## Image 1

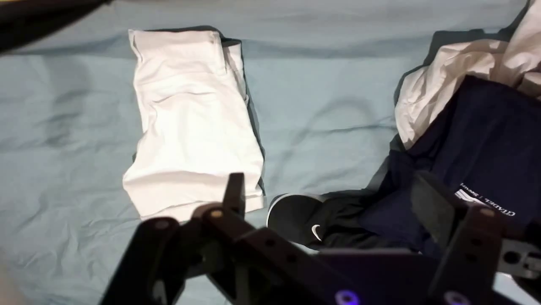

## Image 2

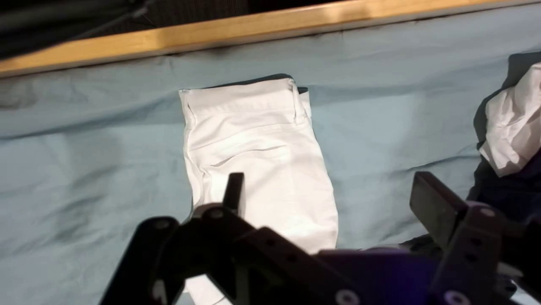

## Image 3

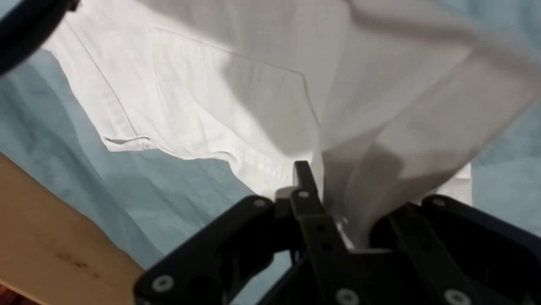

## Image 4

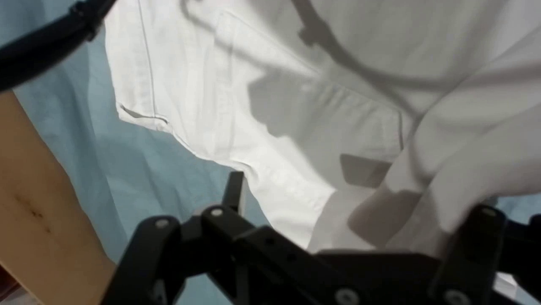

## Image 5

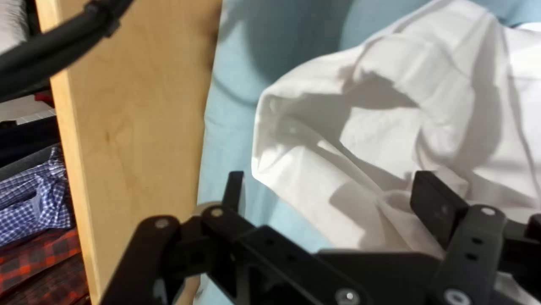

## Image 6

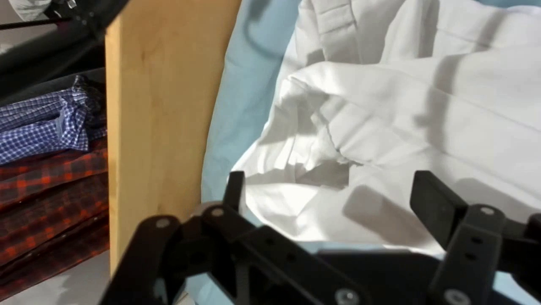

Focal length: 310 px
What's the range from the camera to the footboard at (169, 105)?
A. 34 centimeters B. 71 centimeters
A.

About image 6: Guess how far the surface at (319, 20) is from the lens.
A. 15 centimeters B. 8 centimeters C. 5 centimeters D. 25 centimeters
D.

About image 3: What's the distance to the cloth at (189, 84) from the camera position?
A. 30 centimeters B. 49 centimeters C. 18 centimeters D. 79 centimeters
A.

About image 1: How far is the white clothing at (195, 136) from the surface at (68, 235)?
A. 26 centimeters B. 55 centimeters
B.

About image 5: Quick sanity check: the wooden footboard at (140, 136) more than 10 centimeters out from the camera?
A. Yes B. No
A.

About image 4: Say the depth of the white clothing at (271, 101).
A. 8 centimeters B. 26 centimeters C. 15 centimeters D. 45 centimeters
B.

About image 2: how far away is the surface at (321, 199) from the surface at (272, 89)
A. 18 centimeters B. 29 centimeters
A.

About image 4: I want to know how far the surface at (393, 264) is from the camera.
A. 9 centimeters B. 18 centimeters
A.

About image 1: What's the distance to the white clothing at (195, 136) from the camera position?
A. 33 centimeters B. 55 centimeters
B.

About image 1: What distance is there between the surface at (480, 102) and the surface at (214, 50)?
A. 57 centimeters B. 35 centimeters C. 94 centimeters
B.

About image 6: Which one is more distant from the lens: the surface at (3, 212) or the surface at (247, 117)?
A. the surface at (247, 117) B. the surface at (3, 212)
B.

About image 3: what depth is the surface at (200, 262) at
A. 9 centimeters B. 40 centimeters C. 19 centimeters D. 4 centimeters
A.

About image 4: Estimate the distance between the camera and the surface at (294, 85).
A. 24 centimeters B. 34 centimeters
A.

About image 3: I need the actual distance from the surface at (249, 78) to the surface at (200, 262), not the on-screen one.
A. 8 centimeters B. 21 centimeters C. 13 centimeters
B.

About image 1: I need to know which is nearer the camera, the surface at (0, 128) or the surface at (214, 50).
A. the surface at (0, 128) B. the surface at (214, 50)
B.

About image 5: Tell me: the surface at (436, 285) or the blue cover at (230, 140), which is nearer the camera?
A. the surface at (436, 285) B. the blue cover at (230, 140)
A.

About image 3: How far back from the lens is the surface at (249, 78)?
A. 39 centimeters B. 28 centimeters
B.

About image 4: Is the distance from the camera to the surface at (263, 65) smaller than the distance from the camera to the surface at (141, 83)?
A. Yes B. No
A.

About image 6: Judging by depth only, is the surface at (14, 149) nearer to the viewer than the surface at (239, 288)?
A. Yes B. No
B.

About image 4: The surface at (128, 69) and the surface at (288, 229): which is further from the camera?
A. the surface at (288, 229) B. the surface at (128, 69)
A.

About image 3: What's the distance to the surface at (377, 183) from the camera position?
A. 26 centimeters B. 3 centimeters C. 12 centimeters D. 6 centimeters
C.

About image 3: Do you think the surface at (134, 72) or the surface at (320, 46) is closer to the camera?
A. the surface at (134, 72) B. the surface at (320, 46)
B.

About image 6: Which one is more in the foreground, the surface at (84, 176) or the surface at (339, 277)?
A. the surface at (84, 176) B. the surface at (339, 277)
B.

